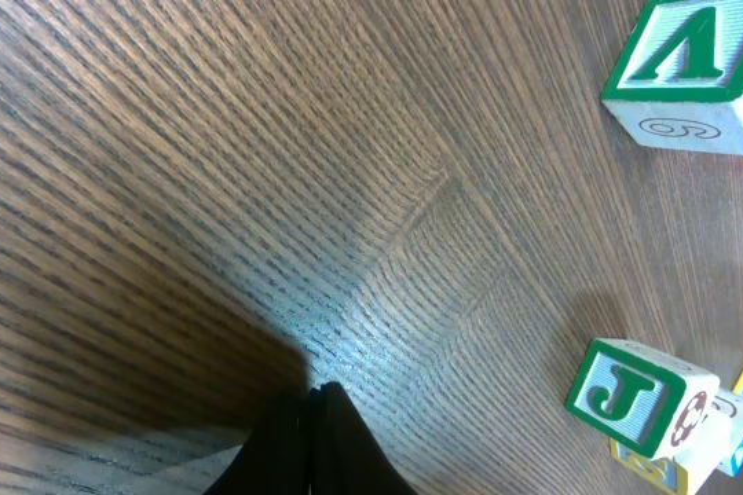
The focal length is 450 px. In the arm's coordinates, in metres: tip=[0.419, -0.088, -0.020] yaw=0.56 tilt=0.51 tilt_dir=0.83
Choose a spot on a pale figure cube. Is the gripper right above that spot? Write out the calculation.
Pale figure cube: at (674, 94)
Where the gripper would land: (300, 397)
Offset right in the picture ≈ 0.093 m
Offset up in the picture ≈ 0.064 m
Picture right, in the arm's axes = (cos(yaw), sin(yaw)) = (cos(0.56), sin(0.56)) = (0.847, 0.531)
Picture up, in the arm's axes = (-sin(yaw), cos(yaw)) = (-0.531, 0.847)
Move = offset right × picture right + offset up × picture up = 0.093 × (0.847, 0.531) + 0.064 × (-0.531, 0.847) = (0.045, 0.104) m
New position = tip + move = (0.419, -0.088) + (0.045, 0.104) = (0.464, 0.016) m
Length of the move = √(0.045² + 0.104²) = 0.113 m
Lined up (within 0.02 m)? 0.113 ≥ 0.02, so no
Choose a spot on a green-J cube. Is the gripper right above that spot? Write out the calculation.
Green-J cube: at (641, 393)
Where the gripper would land: (300, 397)
Offset right in the picture ≈ 0.116 m
Offset up in the picture ≈ -0.028 m
Picture right, in the arm's axes = (cos(yaw), sin(yaw)) = (cos(0.56), sin(0.56)) = (0.847, 0.531)
Picture up, in the arm's axes = (-sin(yaw), cos(yaw)) = (-0.531, 0.847)
Move = offset right × picture right + offset up × picture up = 0.116 × (0.847, 0.531) + (-0.028) × (-0.531, 0.847) = (0.113, 0.038) m
New position = tip + move = (0.419, -0.088) + (0.113, 0.038) = (0.532, -0.050) m
Length of the move = √(0.113² + 0.038²) = 0.119 m
Lined up (within 0.02 m)? 0.119 ≥ 0.02, so no
